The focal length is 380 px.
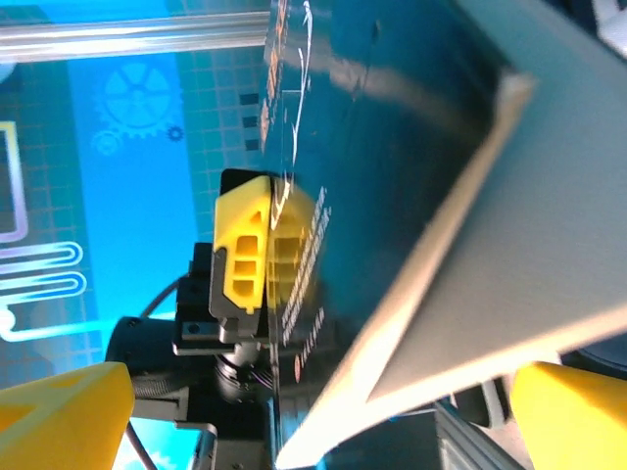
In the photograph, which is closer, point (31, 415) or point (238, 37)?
point (31, 415)

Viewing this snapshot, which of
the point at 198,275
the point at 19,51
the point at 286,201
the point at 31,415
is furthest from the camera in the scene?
the point at 19,51

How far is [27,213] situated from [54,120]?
171 millimetres

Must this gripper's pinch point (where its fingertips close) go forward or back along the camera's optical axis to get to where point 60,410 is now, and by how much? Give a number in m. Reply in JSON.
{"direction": "back", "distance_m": 0.024}

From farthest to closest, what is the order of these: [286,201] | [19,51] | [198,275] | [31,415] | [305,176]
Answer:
1. [19,51]
2. [198,275]
3. [286,201]
4. [305,176]
5. [31,415]

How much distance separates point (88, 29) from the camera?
66.0 cm

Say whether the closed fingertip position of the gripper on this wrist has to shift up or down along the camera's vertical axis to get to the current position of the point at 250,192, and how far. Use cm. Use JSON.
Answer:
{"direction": "up", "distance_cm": 5.6}

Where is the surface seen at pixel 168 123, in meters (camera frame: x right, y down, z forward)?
(-0.267, -0.210, 0.698)

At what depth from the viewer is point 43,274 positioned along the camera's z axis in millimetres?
662

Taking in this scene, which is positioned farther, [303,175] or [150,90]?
[150,90]

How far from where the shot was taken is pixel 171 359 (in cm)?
25.7

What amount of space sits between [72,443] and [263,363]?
0.171m

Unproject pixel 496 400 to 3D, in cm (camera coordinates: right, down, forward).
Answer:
(22.4, 20.1, 47.0)

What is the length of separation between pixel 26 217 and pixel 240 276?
2.199 feet

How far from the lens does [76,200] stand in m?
0.674

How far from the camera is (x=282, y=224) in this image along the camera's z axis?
152 mm

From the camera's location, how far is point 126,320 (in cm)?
27.2

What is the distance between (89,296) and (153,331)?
0.494m

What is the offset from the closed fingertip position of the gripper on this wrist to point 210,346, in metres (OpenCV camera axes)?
(-0.059, 0.024, 0.116)

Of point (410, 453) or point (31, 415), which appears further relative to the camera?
point (410, 453)

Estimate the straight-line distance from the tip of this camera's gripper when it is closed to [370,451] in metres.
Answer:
0.732

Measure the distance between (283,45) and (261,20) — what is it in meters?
0.622

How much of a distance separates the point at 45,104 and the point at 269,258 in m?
0.718

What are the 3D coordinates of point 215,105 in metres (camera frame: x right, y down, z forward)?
(-0.185, -0.247, 0.707)

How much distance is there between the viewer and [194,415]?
0.900 ft

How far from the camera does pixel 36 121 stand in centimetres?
67.1

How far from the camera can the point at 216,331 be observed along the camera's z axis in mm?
210
